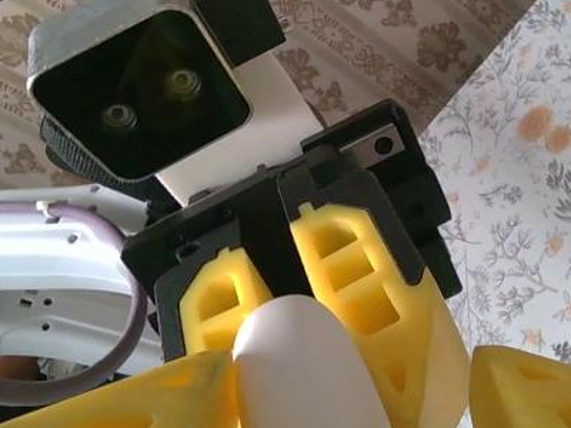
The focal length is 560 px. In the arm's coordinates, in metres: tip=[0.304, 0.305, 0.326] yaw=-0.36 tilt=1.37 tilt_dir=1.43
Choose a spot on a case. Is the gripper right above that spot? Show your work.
Case: pixel (310, 404)
Where the gripper would land: (356, 373)
Error right in the picture: about 0.000 m
Error up in the picture: about -0.009 m
Picture right, in the arm's axes = (cos(yaw), sin(yaw)) = (cos(-0.36), sin(-0.36)) = (0.936, -0.352)
Picture up, in the arm's axes = (-sin(yaw), cos(yaw)) = (0.352, 0.936)
Move = error right * picture right + error up * picture up = 0.000 * (0.936, -0.352) + (-0.009) * (0.352, 0.936) = (-0.003, -0.008) m
Goal = tip + move = (0.304, 0.305) + (-0.003, -0.008) = (0.301, 0.297) m
Distance to move = sqrt((-0.003)^2 + (-0.008)^2) = 0.009 m
Lined up (within 0.02 m)? 0.009 < 0.02, so yes
